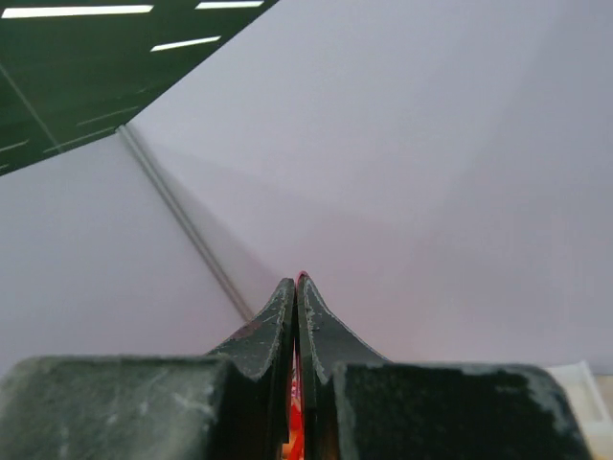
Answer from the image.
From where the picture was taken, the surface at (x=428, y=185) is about seventy-four centimetres away.
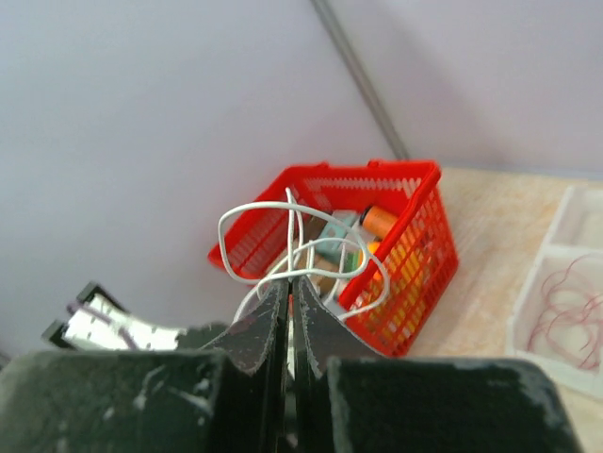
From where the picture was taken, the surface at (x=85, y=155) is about seventy centimetres away.
